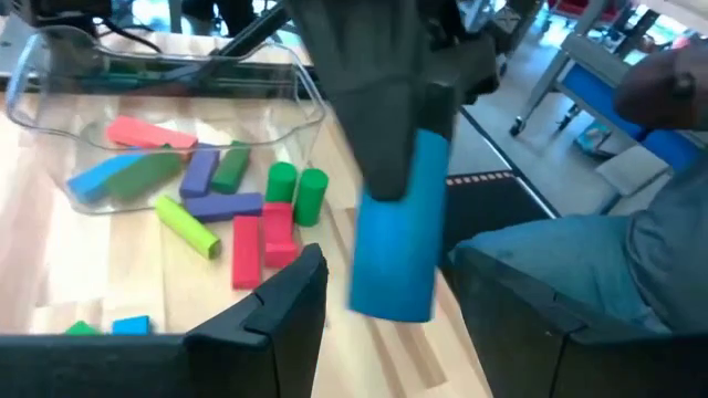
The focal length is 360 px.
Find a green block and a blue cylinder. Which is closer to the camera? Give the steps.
Green block: pixel (232, 167), depth ≈ 36.7 cm
Blue cylinder: pixel (399, 226), depth ≈ 11.2 cm
Comparison: 11.2 < 36.7
Answer: blue cylinder
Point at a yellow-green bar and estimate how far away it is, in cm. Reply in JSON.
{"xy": [173, 215], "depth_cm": 33.5}
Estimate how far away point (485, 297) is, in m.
0.085
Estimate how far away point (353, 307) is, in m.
0.115
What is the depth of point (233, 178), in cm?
37.7
